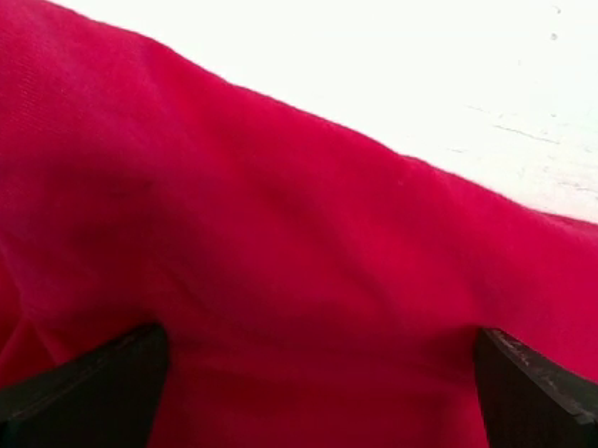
### Left of the end effector or right of it, where's the cloth at (87, 186)?
(1) right
(2) left
2

### Forward distance along the gripper's axis, fingertips to the cloth at (87, 186) (centimetres)? Round it.
1 cm

